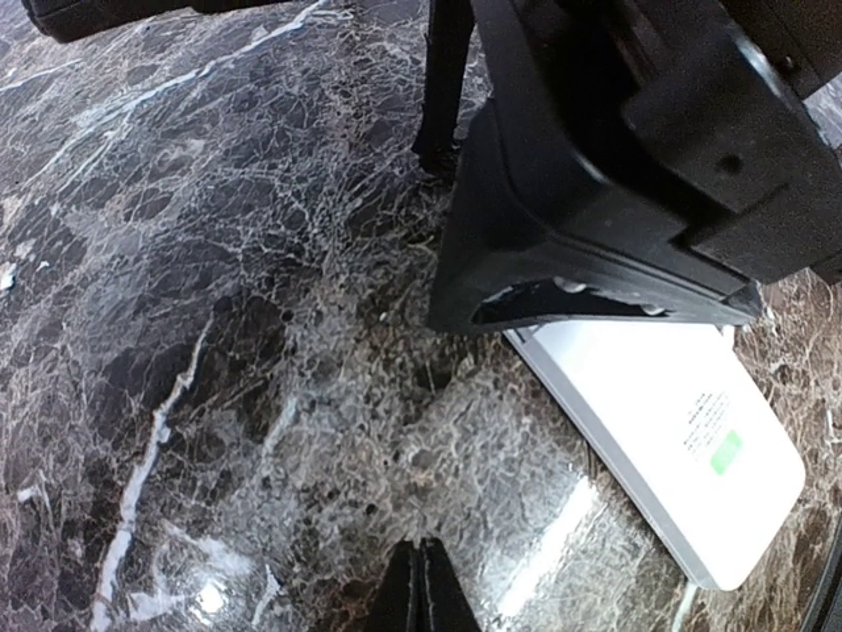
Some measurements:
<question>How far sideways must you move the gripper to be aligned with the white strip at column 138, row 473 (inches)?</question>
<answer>For the white strip at column 138, row 473: 3.2in to the left.</answer>
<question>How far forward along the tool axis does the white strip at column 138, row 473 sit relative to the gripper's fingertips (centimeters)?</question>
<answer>Close to 1.8cm.</answer>
